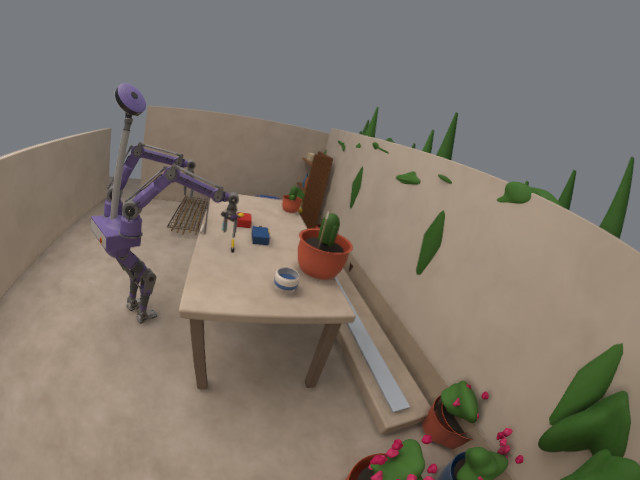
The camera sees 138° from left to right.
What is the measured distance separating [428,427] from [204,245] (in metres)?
1.99

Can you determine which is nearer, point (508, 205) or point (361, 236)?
point (508, 205)

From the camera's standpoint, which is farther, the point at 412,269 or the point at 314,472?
the point at 412,269

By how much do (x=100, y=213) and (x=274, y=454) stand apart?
392.7cm

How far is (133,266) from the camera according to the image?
5.015ft

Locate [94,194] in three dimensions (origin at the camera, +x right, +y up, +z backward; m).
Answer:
(-3.554, 0.717, -3.101)

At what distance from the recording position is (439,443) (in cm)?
134.6

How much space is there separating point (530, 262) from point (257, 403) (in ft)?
6.10

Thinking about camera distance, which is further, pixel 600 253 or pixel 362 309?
pixel 362 309

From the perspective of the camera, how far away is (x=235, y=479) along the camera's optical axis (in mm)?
966

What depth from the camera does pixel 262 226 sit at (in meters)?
2.18

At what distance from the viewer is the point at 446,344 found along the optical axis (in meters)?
1.65

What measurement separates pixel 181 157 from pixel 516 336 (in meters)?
2.41

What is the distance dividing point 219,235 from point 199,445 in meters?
1.42

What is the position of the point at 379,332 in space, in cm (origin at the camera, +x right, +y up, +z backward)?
(53.9, -83.9, -227.7)

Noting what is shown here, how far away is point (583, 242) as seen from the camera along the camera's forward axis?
33.11 inches

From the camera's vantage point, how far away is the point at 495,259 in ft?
4.52

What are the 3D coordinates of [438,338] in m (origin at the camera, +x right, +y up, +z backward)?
(0.871, -0.724, -1.736)

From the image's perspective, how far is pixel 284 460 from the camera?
1155 mm

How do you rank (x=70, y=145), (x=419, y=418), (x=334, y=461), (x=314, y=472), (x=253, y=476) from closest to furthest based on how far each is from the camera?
(x=253, y=476) < (x=314, y=472) < (x=334, y=461) < (x=419, y=418) < (x=70, y=145)

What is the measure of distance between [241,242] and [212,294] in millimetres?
634

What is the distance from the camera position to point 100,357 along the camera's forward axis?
1307mm

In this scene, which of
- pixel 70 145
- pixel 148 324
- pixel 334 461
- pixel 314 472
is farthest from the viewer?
pixel 70 145
